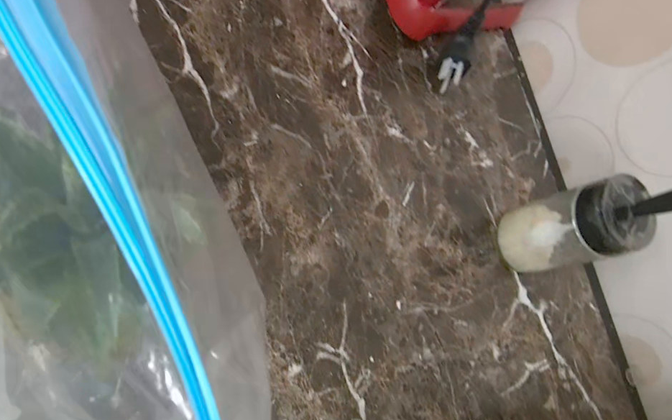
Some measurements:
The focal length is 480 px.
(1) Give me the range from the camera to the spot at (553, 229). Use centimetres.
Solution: 50.1cm
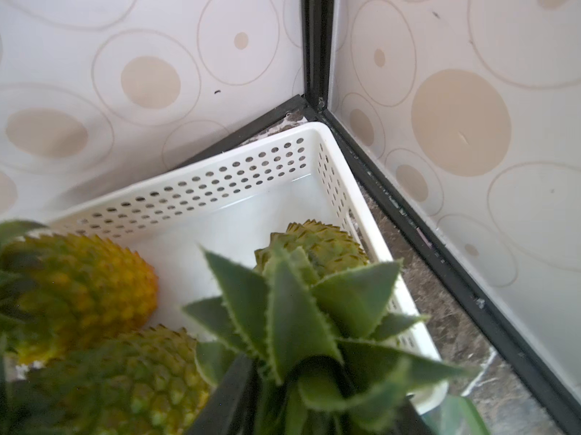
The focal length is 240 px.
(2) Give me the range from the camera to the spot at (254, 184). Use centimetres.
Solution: 31.0cm
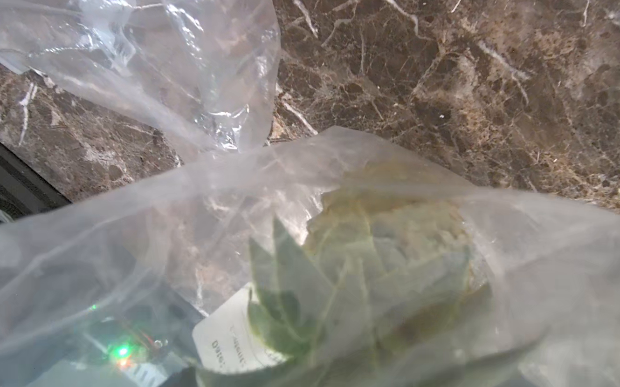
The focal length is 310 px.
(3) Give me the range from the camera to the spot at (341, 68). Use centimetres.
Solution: 27.7cm
